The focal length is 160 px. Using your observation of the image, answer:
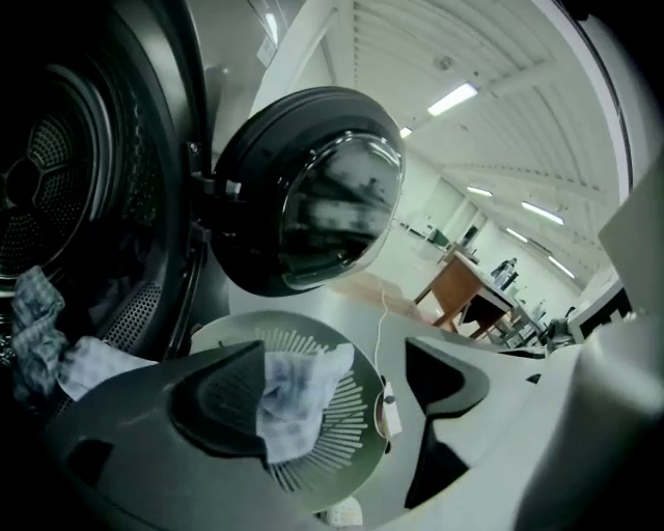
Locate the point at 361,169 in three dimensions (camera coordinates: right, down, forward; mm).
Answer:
(40, -155, 230)

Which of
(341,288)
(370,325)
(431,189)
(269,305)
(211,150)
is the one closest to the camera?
(211,150)

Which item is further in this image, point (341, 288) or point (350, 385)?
point (341, 288)

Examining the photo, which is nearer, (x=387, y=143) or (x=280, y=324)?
(x=387, y=143)

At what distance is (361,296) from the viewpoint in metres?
1.076

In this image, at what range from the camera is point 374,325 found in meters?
0.752

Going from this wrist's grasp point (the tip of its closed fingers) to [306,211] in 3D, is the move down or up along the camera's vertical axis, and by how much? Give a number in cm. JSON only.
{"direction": "up", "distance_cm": 12.8}

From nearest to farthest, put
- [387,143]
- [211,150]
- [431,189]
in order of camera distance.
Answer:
[211,150] → [387,143] → [431,189]

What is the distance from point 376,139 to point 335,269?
269 mm

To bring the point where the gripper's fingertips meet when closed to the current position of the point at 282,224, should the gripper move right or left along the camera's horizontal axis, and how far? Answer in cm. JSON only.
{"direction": "left", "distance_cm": 7.6}

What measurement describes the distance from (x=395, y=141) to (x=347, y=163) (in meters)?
0.149

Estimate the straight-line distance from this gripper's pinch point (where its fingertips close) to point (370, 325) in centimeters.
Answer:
70.3

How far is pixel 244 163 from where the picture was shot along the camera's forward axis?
0.139m

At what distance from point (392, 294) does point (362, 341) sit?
76.6cm

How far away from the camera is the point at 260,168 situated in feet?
0.492

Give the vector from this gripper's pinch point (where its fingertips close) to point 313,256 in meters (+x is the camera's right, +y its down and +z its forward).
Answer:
(-0.049, -0.068, 0.170)

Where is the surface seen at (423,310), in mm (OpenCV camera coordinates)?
(769, 404, 1255)

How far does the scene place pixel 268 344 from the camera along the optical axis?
0.345 metres

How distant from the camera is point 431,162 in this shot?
4.613 meters

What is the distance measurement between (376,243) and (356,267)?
0.089m

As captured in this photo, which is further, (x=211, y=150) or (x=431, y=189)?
(x=431, y=189)

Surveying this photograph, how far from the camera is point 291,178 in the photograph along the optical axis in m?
0.167

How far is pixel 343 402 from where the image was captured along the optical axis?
0.303m

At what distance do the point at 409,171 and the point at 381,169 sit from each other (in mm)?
6144

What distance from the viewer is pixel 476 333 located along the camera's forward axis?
3.340 feet

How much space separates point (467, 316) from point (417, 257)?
8.100 feet

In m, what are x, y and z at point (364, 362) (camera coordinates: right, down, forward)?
(0.056, 0.194, 0.281)
